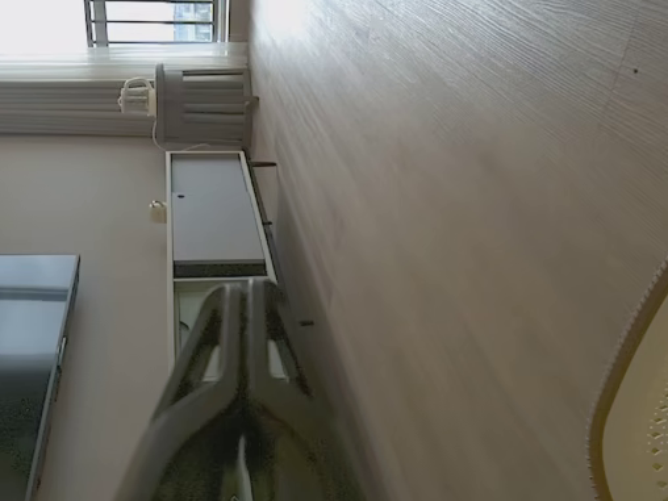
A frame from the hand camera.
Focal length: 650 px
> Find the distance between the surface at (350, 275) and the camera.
About 178.3 centimetres
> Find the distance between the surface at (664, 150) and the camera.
About 67.9 centimetres
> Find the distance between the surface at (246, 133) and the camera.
About 318.8 centimetres
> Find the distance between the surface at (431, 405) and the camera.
About 130.3 centimetres
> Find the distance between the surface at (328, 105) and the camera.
About 189.4 centimetres
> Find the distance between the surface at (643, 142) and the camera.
About 70.6 centimetres
